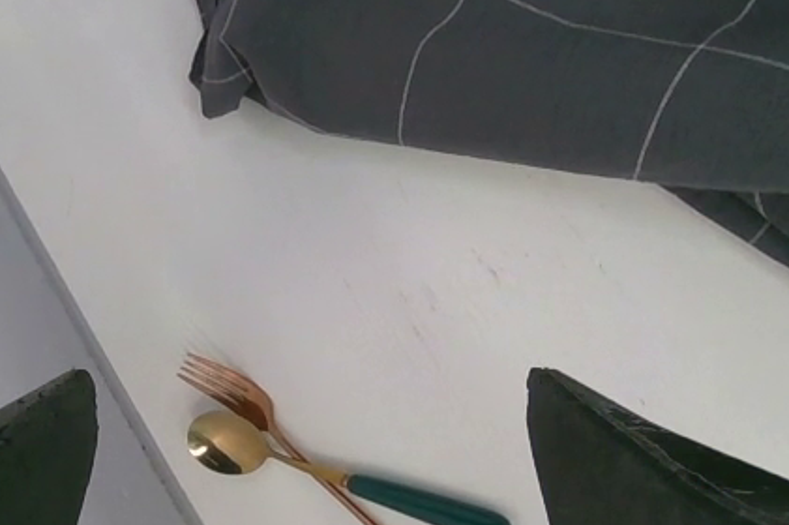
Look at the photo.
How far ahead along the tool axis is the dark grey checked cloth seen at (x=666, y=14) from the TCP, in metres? I'd say 0.162 metres.
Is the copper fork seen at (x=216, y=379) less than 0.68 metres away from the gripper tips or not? yes
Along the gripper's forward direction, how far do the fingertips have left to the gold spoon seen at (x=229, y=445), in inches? 4.5 inches ahead.
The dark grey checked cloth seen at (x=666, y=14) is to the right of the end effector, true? yes
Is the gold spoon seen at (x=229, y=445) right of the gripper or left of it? Confirmed: left.
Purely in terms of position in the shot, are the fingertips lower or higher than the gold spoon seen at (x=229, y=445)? The fingertips are higher in the shot.
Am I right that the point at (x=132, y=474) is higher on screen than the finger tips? No.
